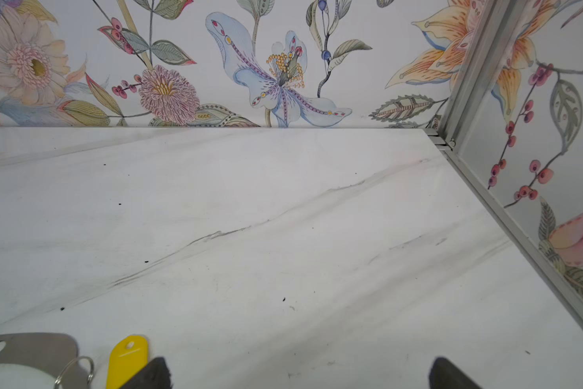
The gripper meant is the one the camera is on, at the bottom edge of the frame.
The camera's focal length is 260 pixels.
the yellow tag at x=127, y=360 along-axis offset from fingertips (centimetres): 5.6
L/R of the yellow tag at x=127, y=360 w.r.t. gripper: left
